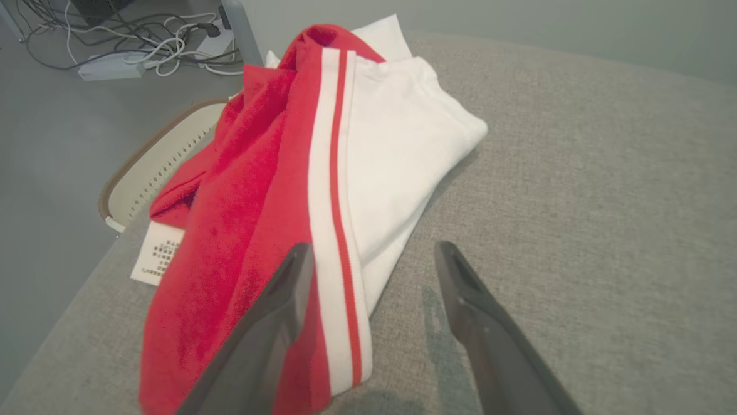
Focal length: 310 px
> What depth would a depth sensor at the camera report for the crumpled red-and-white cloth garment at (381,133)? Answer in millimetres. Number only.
152
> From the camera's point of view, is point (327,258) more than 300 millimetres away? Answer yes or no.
No
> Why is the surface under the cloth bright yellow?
It isn't yellow; it's grey.
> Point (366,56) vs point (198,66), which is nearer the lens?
point (366,56)
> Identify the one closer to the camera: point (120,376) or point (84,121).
point (120,376)
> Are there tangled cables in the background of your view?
Yes, there are tangled cables at the top left.
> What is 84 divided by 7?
84 divided by 7 is 12.
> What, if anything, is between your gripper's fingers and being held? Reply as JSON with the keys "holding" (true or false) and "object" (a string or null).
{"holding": false, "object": null}
